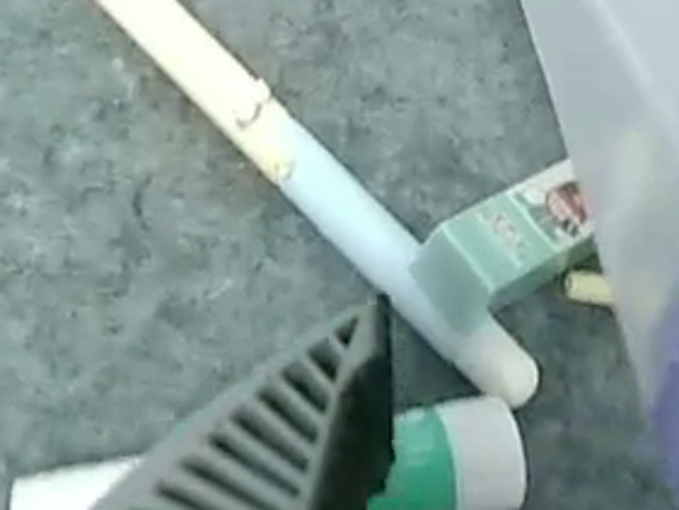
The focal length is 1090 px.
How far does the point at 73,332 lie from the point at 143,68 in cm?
6.0

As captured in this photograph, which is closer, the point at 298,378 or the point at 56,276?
the point at 298,378

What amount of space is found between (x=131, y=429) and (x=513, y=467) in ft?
0.222

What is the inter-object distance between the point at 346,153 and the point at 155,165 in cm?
3.9

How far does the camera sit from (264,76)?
0.785ft

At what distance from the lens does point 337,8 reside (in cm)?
25.0

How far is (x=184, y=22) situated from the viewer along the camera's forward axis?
0.759ft

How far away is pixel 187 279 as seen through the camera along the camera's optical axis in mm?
216

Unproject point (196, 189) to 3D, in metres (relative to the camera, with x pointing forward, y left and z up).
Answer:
(0.225, 0.028, 0.013)

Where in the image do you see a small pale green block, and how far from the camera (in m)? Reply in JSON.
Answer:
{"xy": [496, 247], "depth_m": 0.200}

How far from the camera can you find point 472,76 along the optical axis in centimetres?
24.7

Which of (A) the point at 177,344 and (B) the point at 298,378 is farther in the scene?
(A) the point at 177,344

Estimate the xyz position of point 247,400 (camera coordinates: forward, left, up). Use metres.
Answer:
(0.108, 0.009, -0.014)

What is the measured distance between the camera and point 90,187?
0.729 ft

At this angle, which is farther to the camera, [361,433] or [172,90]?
[172,90]

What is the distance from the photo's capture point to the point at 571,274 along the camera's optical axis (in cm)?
22.4

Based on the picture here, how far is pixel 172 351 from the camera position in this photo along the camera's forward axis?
0.210 meters

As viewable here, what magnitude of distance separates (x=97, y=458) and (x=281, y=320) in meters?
0.040
